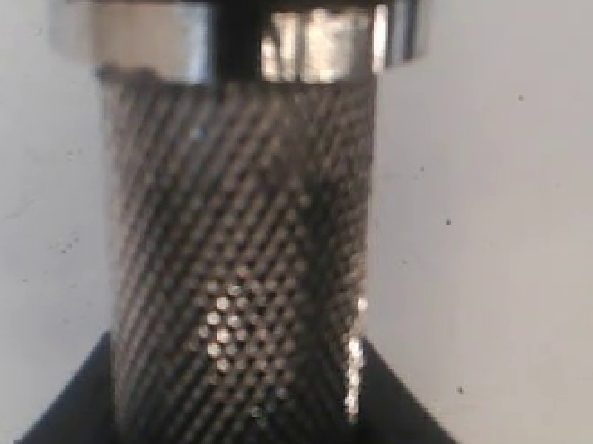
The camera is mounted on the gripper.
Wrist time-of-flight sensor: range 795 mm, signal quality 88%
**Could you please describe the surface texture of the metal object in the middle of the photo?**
It has a knurled, crisscross texture made of many small raised bumps.

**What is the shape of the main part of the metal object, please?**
Its main part is shaped like a cylinder.

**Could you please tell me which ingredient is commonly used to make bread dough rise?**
Yeast

**How much is the distance from the spot at (353, 261) to the dumbbell bar near (236, 252) in cm? Answer in JSON.**
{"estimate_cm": 1.4}

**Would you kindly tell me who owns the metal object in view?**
Sorry, I can't tell from the photo.

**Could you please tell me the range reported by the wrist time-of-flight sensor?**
795 mm

